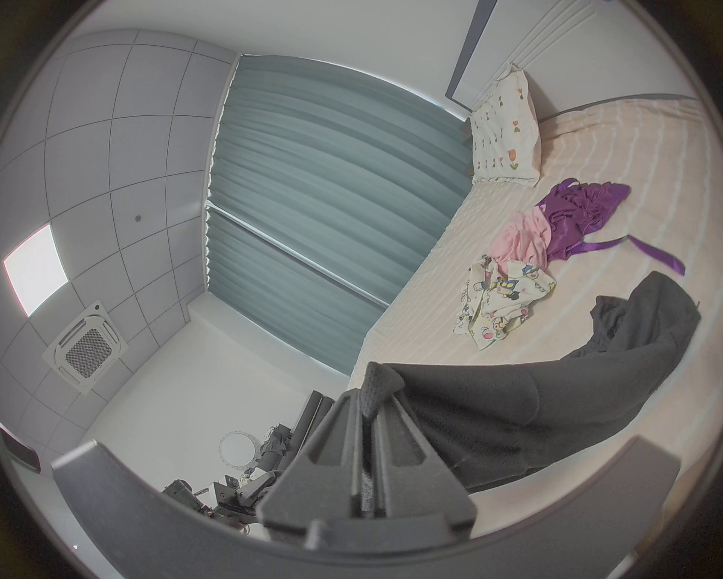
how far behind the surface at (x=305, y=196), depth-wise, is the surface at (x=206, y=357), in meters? about 0.74 m
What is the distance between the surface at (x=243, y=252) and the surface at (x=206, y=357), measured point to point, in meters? about 1.75 m
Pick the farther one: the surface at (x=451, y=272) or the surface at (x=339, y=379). the surface at (x=339, y=379)
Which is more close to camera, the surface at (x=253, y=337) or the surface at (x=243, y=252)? the surface at (x=243, y=252)
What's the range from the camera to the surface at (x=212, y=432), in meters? about 1.81 m
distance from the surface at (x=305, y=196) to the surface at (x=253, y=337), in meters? about 2.20 m
